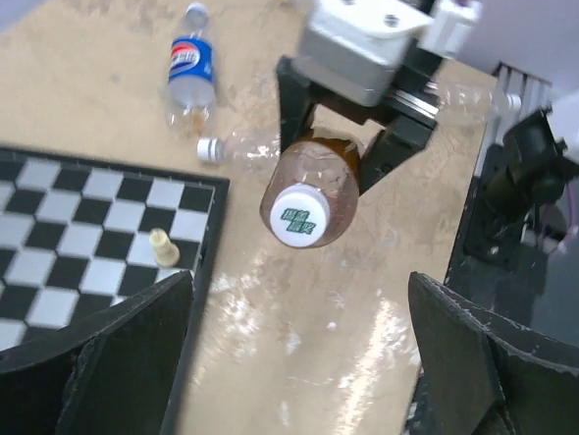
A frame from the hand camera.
the bottle seen at [190, 91] lateral offset	left by 156 mm
the white cap seen at [299, 212] z distance from camera	192 mm
TCP lateral offset to the chessboard seen at [77, 217]	left by 257 mm
measured depth of the bottle seen at [190, 91]	492 mm
